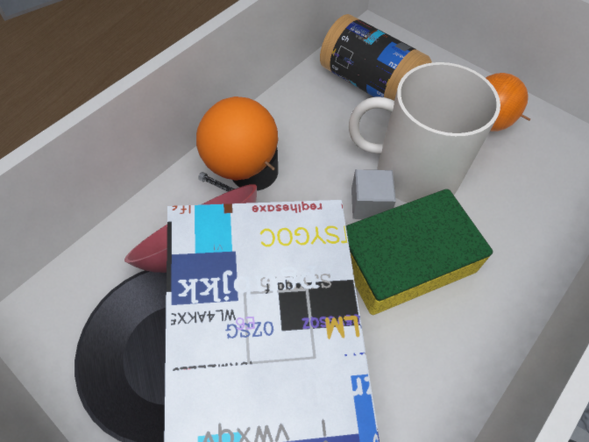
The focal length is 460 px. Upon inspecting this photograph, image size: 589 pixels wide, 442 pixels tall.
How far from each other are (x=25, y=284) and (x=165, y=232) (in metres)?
0.131

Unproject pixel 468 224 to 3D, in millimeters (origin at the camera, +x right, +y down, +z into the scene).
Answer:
(152, 3, 407)

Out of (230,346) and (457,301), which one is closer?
(230,346)

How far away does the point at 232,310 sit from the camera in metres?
0.300

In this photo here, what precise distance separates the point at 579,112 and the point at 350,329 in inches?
15.87

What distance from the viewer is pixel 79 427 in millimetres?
359

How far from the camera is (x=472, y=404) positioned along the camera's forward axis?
370mm

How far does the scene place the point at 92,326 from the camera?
379mm

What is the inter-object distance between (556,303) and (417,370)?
0.468 feet

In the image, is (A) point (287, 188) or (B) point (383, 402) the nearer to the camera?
(B) point (383, 402)

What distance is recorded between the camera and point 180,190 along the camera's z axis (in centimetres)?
47.2

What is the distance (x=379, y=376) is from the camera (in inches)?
14.97

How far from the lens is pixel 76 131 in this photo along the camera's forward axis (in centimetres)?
36.7

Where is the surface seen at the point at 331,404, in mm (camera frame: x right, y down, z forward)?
(23, 112, 283)

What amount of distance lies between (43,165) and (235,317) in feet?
0.656

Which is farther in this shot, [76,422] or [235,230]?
[76,422]

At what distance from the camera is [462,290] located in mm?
419
